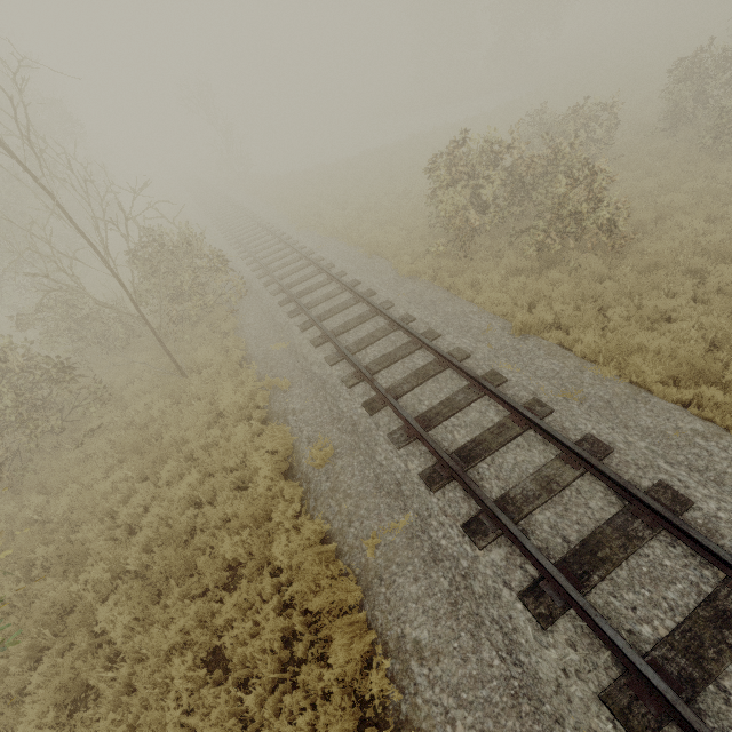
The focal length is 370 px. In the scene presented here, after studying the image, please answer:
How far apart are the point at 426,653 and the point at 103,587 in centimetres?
580

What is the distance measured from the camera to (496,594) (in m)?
4.43

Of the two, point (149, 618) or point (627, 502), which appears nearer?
point (627, 502)

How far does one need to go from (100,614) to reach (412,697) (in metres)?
4.96

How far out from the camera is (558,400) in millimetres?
6316

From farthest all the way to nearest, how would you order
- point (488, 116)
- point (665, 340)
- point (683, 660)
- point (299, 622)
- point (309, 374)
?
1. point (488, 116)
2. point (309, 374)
3. point (665, 340)
4. point (299, 622)
5. point (683, 660)

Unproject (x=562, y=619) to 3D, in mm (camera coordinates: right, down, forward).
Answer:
(2188, 2826, 4082)

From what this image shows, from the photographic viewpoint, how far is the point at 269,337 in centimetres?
1089

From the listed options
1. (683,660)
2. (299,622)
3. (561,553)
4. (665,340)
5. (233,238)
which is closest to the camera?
(683,660)

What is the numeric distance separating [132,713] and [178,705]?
584mm

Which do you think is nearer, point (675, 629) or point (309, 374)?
point (675, 629)

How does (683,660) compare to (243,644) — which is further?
(243,644)

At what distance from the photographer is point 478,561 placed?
4754 millimetres

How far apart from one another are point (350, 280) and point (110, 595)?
31.3ft

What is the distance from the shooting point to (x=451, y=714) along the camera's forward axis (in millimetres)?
3877

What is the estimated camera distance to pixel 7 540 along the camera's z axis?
7973 mm

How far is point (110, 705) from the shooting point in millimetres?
5000

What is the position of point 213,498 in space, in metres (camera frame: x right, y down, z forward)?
(-3.12, 2.70, 7.48)

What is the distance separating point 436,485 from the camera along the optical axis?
5648 millimetres

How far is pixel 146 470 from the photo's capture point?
8.31m

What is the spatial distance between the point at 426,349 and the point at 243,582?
553cm
